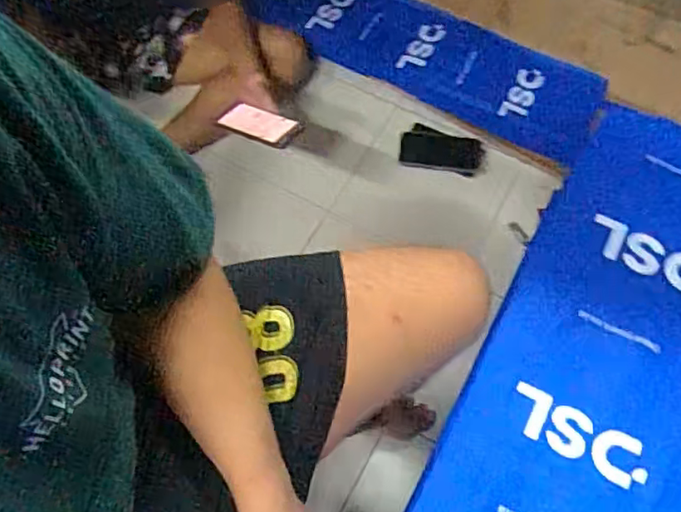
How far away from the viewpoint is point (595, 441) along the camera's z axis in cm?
62.2

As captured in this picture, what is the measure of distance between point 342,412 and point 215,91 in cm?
88.7

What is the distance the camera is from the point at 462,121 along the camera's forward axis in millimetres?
1243

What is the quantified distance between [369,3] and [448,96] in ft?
0.844

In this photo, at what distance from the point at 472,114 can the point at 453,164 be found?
12.7cm

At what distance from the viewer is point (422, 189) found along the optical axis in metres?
1.220

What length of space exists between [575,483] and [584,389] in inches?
3.89

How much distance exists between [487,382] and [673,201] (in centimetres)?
33.7

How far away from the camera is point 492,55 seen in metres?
1.240

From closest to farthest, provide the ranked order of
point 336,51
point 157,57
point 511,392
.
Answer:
point 511,392
point 157,57
point 336,51

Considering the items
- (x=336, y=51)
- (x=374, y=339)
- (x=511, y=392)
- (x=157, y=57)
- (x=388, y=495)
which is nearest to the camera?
(x=374, y=339)

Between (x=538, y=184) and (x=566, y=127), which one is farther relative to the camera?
(x=538, y=184)

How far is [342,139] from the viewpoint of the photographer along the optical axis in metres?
1.229

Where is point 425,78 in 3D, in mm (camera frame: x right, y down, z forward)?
(182, -380, 1276)

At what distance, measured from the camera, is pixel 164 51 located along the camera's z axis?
1167mm

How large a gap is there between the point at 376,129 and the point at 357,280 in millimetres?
800

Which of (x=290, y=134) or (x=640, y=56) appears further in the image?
(x=640, y=56)

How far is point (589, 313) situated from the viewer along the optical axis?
68.2 centimetres

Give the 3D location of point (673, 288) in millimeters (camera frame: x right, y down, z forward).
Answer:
(382, 38, 684)

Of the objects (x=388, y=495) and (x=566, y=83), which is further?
(x=566, y=83)

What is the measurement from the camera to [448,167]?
1.224 metres

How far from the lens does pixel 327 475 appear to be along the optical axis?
3.198 feet

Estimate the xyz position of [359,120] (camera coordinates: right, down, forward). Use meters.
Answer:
(0.040, -0.290, 1.280)
